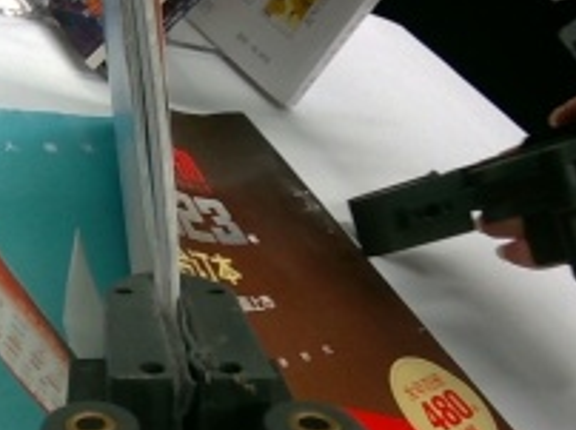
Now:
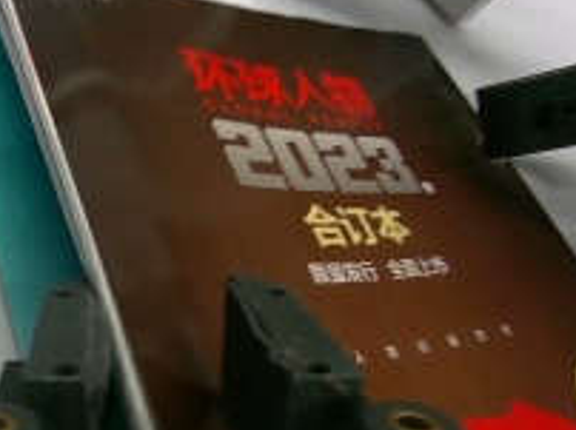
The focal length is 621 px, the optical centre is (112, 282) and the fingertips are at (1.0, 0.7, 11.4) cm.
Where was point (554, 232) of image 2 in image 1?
[366, 263]
